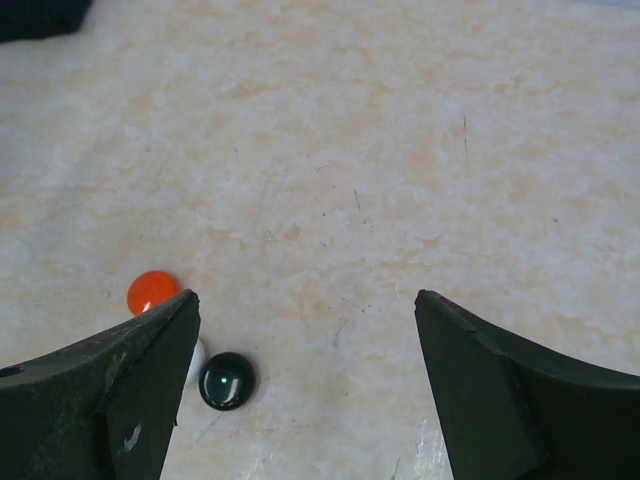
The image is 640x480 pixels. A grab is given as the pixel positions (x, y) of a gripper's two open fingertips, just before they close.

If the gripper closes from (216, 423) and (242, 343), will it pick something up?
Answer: Yes

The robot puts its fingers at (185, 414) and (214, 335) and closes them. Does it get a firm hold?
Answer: No

